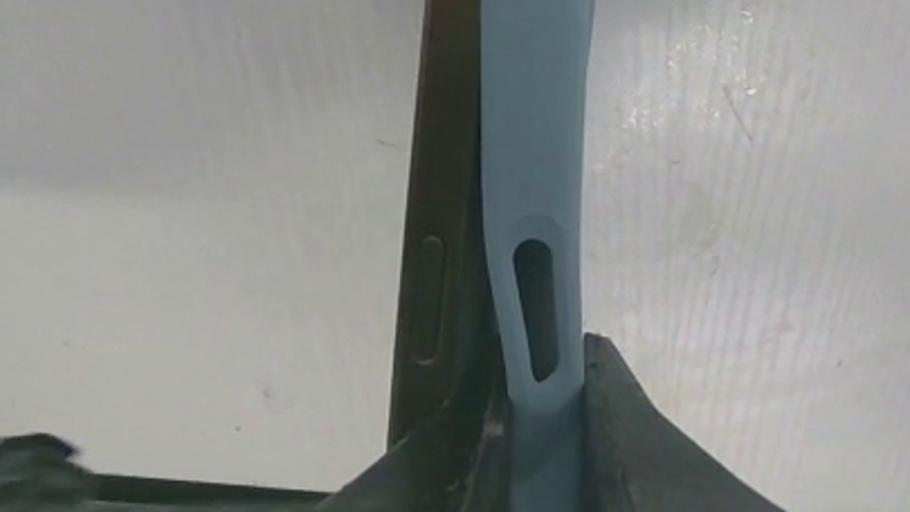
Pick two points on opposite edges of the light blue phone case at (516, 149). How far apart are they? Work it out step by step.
True size ~ 1.2 cm
Edge pixels: (481, 149), (580, 149)
Size in pixels = 580 - 481 = 99 px
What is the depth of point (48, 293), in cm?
25.6
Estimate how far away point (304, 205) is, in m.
0.23
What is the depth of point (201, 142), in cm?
22.4
